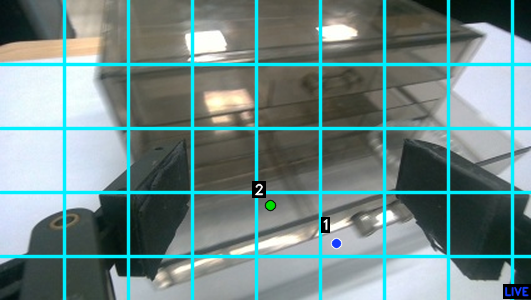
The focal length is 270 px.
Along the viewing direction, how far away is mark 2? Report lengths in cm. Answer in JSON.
{"result_cm": 19.5}
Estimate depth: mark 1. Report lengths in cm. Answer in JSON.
{"result_cm": 18.0}
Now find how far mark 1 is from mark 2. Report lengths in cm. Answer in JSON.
{"result_cm": 5.1}
